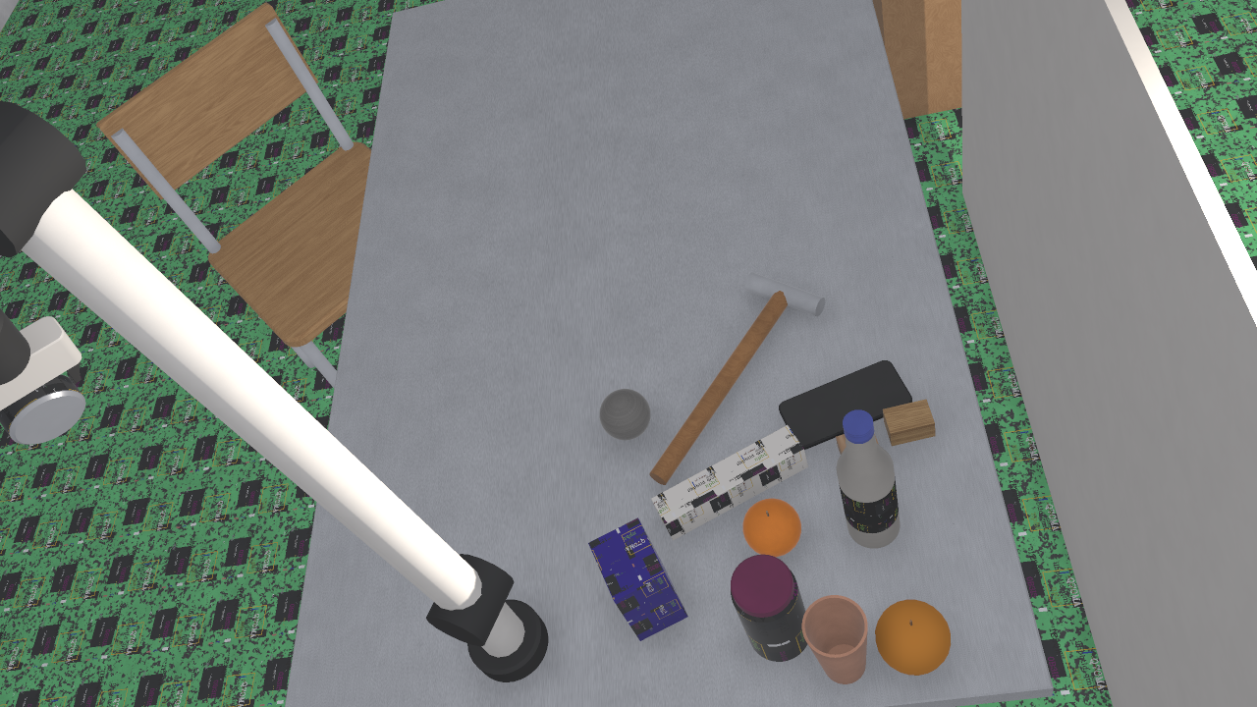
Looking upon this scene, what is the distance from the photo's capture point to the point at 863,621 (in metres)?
1.100

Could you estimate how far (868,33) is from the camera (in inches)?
68.99

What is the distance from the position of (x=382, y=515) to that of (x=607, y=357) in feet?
1.803

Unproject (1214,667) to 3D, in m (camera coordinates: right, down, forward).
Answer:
(0.674, 0.361, 1.255)

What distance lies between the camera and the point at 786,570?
111.4 cm

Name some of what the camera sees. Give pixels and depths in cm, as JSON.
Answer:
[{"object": "phone", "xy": [841, 397], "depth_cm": 137.0}, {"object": "hammer", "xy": [736, 365], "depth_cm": 141.8}]

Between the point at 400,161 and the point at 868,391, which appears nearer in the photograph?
the point at 868,391

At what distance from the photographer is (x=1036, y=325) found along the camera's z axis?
1.964m

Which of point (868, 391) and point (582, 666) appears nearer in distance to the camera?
point (582, 666)

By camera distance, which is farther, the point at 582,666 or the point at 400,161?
the point at 400,161

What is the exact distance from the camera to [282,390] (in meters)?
0.910

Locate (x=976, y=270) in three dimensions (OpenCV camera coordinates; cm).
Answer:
(78.5, -18.7, 245.8)

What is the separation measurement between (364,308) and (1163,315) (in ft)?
3.624

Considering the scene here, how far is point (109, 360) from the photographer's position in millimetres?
2998

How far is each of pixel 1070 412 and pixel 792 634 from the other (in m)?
0.876

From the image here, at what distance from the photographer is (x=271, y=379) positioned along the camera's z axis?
2.953 feet

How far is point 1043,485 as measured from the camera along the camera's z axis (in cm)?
213.0

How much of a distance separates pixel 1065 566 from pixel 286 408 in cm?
161.0
